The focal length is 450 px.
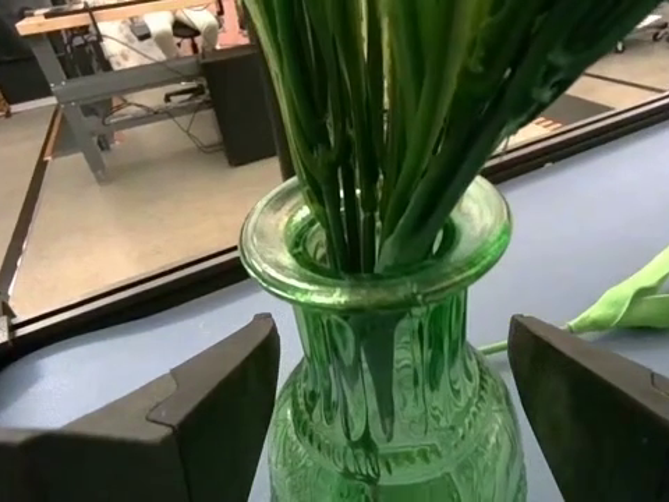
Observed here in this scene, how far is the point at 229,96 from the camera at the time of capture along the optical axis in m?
2.329

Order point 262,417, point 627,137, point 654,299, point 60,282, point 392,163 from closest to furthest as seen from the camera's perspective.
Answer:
point 392,163, point 262,417, point 654,299, point 627,137, point 60,282

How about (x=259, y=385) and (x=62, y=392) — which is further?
(x=62, y=392)

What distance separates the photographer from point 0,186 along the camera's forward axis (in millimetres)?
2763

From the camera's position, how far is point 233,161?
2521 mm

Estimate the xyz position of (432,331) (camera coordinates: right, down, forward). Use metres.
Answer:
(0.019, 0.015, 0.084)

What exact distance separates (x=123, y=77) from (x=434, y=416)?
8.944ft

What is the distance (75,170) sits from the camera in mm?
2786

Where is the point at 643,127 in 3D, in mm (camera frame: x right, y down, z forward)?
(284, -113, 400)

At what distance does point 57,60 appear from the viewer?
2312 mm

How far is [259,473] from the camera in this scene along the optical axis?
7.29 inches

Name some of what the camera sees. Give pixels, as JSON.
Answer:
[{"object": "green glass vase", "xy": [379, 377]}]

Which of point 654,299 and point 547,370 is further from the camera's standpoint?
point 654,299

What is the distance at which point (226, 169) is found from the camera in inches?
98.91

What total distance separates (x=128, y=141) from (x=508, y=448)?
336.3 cm

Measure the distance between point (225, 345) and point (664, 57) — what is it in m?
4.122

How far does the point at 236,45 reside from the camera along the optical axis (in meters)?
2.324
